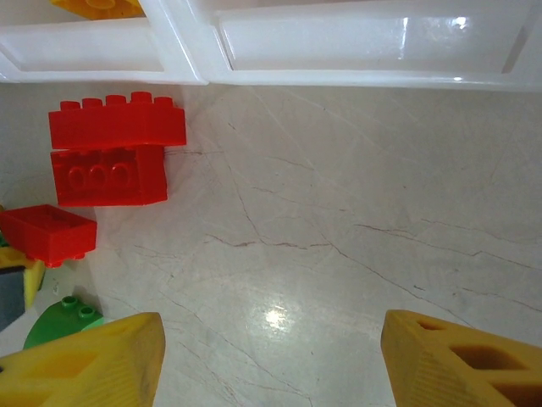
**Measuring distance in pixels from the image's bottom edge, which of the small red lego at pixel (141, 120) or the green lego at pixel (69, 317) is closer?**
The green lego.

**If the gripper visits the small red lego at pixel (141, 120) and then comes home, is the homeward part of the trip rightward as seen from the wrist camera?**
Yes.

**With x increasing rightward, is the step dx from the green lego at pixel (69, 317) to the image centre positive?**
Yes.

